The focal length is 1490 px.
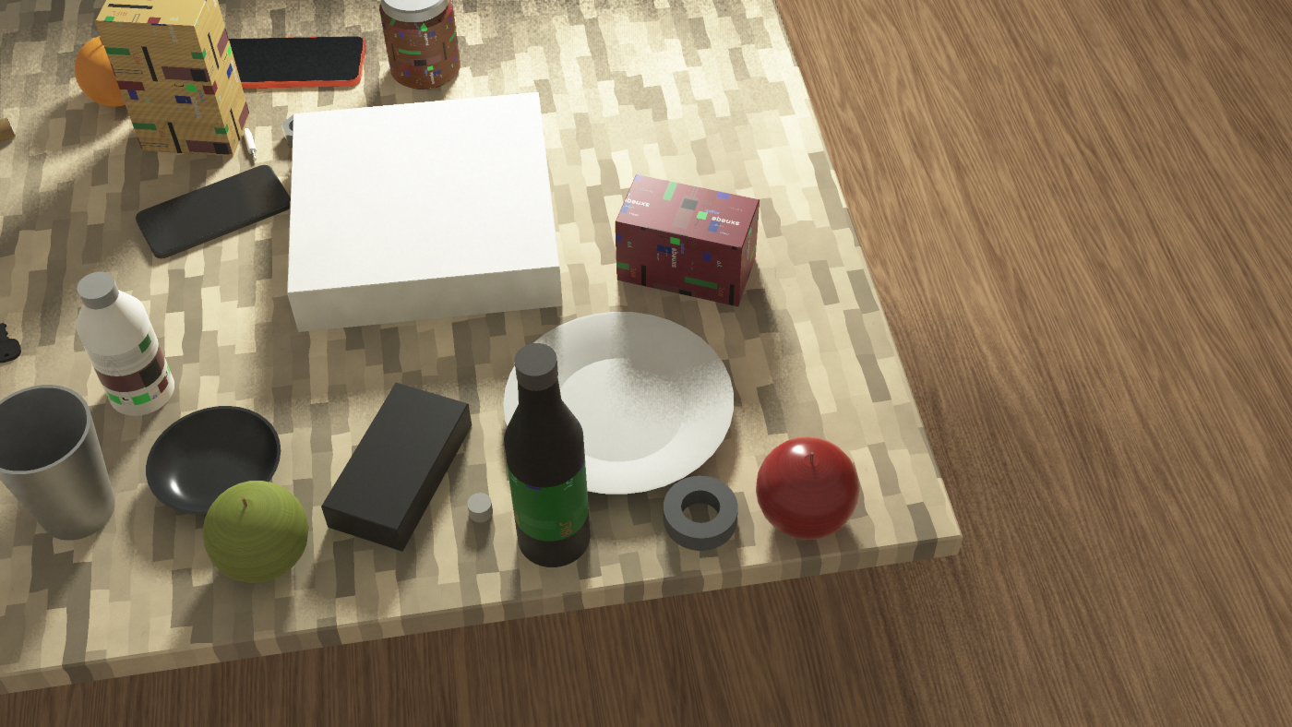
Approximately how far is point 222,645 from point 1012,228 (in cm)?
151.8

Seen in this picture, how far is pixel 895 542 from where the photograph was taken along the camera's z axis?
1.23 metres

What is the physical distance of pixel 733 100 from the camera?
5.154ft

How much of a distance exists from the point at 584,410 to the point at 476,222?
21.3 cm

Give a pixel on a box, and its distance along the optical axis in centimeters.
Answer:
(175, 74), 144.2 centimeters

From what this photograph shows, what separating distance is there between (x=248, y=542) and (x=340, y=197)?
1.275 ft

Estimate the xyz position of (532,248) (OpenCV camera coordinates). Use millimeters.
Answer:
(-103, -105, 1363)

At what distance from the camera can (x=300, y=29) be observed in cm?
165.1

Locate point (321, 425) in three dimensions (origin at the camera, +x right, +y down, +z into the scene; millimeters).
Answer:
(-284, 54, 1306)

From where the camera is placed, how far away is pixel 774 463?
1.19 m

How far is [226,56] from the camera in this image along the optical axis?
58.37 inches

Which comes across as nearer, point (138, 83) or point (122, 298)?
point (122, 298)

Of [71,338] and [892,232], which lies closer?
[71,338]

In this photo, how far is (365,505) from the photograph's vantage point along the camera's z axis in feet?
3.98

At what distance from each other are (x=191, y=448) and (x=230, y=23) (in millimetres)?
590

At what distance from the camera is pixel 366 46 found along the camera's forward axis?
1.63 metres

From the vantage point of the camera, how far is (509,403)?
1.30 metres

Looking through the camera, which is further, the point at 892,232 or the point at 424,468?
the point at 892,232
